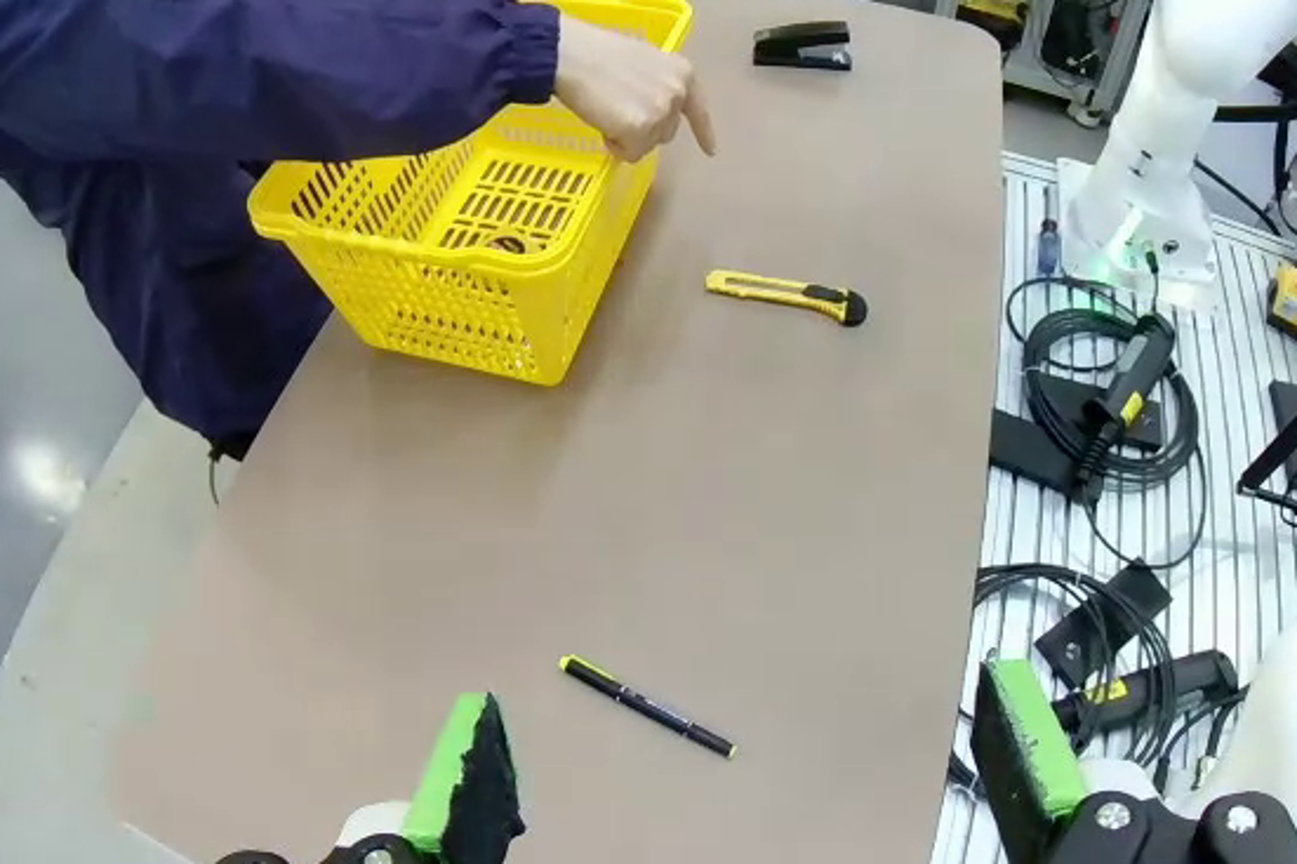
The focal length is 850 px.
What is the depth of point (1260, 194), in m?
1.846
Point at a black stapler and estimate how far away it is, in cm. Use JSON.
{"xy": [803, 43], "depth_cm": 92.9}
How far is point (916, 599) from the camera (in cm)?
60.1
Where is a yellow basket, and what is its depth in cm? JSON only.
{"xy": [479, 182], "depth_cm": 82.8}
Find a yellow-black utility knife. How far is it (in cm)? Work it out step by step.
Pixel: (785, 293)
Edge pixels: (704, 283), (864, 311)
Span in pixels = sqrt((864 - 704)^2 + (311 - 283)^2) = 162 px
Physical span ≈ 14.4 cm
Depth = focal length * physical span / span in pixels = 850 * 14.4 / 162 = 75.6 cm
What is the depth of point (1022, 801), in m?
0.106
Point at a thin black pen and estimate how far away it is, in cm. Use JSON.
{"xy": [643, 707], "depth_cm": 55.3}
